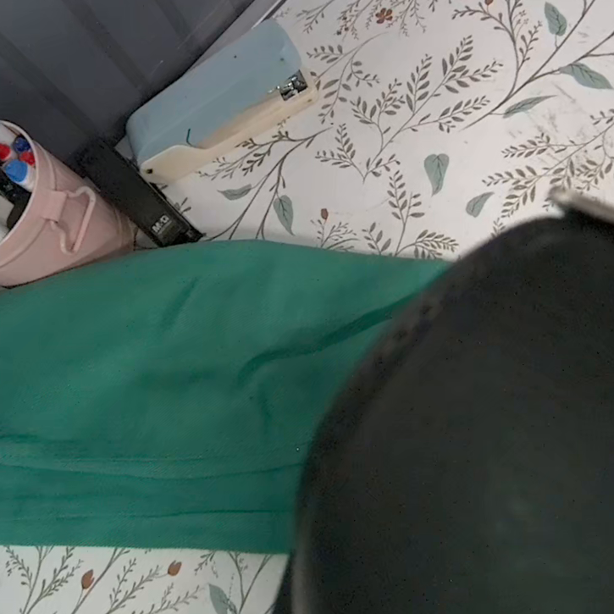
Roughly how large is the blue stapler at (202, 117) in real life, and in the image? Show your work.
Real span ≈ 14.3 cm
Edge pixels: (136, 162), (298, 54)
Span in pixels = √((298 - 136)² + (162 - 54)²) = 195 px
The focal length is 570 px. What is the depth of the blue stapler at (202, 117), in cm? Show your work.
Distance from the camera = focal length · real span / span in pixels = 570 · 14.3 / 195 = 41.8 cm
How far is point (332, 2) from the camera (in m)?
0.491
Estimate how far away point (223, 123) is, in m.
0.435
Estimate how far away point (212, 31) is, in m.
0.522
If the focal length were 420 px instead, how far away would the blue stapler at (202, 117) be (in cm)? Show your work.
Distance from the camera = focal length · real span / span in pixels = 420 · 14.3 / 195 = 30.8 cm
